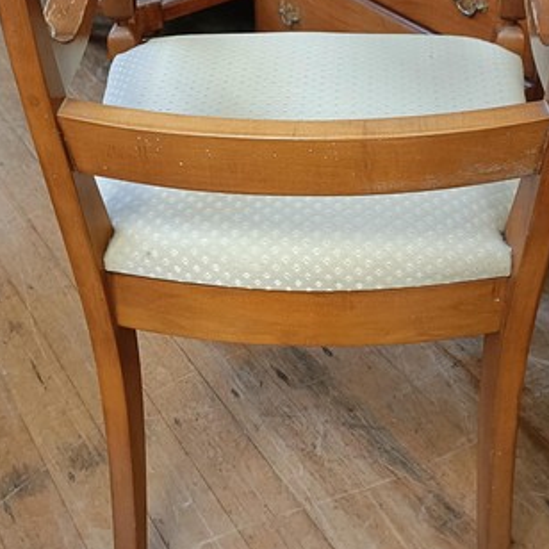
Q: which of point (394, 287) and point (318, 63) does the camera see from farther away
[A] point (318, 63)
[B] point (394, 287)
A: [A] point (318, 63)
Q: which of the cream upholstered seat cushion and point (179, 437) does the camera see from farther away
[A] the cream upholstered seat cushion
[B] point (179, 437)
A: [B] point (179, 437)
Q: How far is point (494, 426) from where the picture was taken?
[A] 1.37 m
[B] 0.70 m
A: [A] 1.37 m
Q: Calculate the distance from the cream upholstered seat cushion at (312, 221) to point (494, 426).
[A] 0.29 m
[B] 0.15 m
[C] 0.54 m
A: [A] 0.29 m
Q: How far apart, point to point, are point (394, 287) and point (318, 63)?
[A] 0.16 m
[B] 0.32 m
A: [B] 0.32 m
